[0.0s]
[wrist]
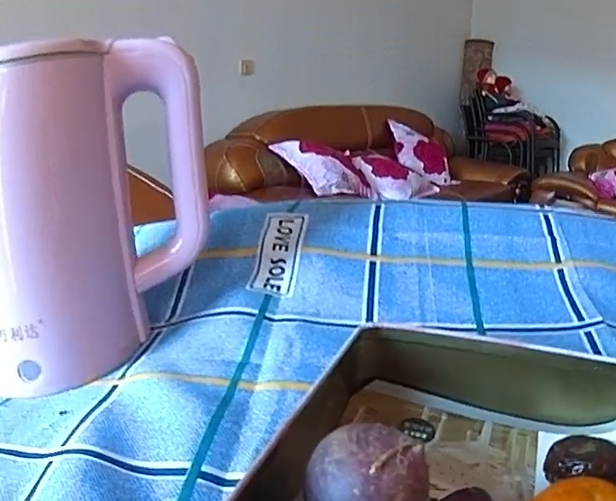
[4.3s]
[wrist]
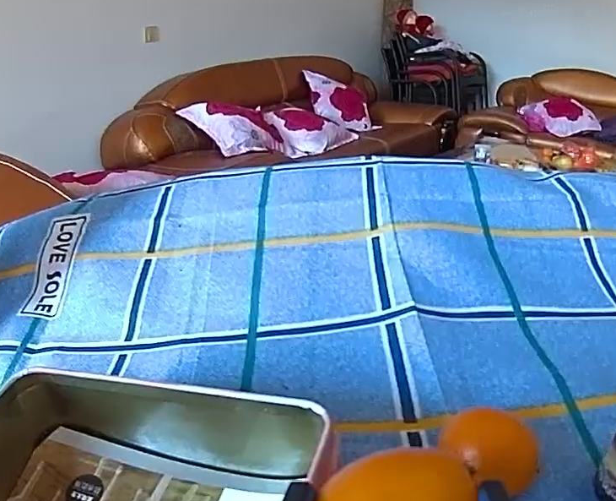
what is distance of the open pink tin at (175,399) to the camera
0.18 meters
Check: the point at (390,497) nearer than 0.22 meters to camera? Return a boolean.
true
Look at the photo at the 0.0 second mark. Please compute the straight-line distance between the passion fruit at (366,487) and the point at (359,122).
3.08 meters
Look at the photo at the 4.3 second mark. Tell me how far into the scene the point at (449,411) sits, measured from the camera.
0.22 meters
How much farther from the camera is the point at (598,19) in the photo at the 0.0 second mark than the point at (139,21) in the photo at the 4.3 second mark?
1.09 meters
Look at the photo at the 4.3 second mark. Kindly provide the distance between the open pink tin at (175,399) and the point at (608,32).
4.28 meters
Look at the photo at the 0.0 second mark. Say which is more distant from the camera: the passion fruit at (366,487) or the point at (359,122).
the point at (359,122)
